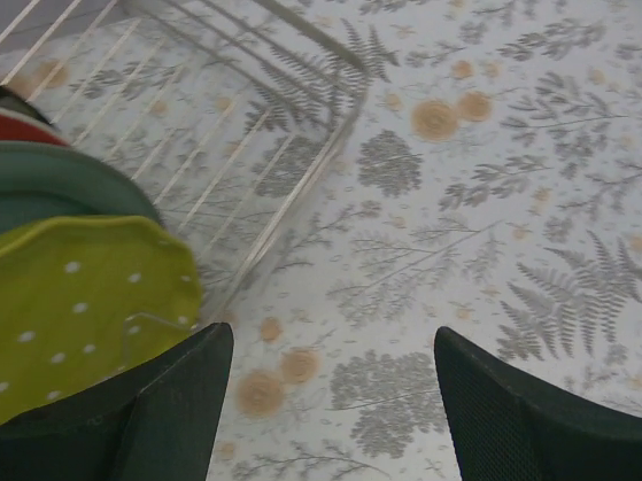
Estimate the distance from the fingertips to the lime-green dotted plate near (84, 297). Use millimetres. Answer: 195 millimetres
